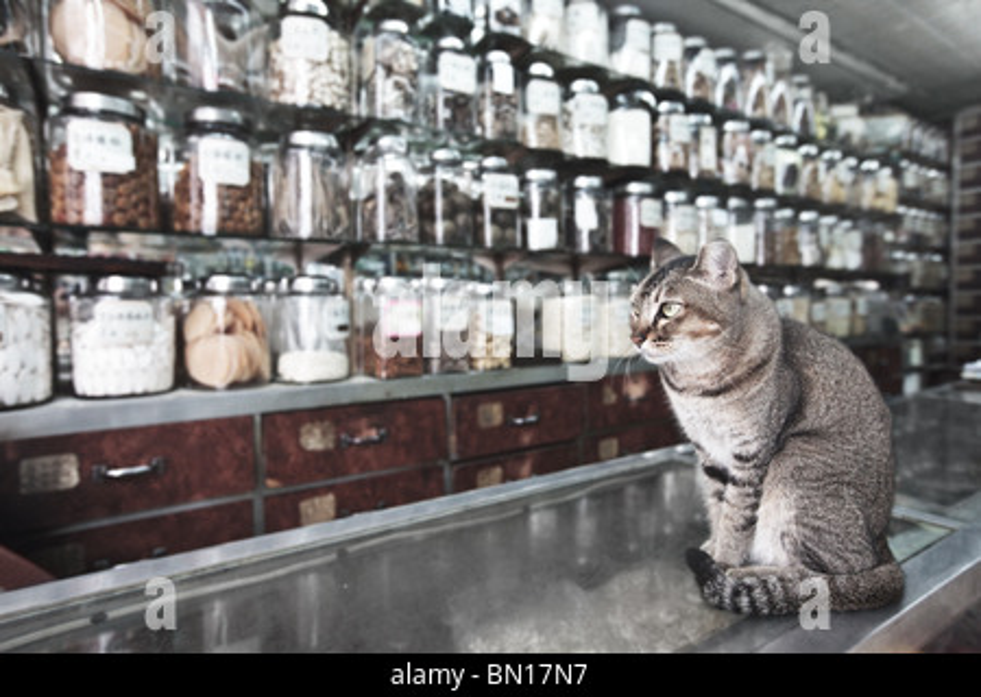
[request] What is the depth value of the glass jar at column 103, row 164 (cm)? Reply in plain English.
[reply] The z-distance from the camera to the glass jar at column 103, row 164 is 113.9 cm.
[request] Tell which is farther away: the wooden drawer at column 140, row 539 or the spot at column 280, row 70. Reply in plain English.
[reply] Depth comparison of the wooden drawer at column 140, row 539 and the spot at column 280, row 70: the farther is the spot at column 280, row 70.
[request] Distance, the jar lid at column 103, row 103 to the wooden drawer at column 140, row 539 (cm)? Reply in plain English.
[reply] The estimated distance from the wooden drawer at column 140, row 539 to the jar lid at column 103, row 103 is 73.5 cm.
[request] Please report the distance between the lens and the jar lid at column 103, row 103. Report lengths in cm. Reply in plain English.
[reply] Along the camera's viewing axis, the jar lid at column 103, row 103 is 112.5 cm out.
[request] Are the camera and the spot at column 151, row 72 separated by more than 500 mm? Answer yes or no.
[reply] Yes
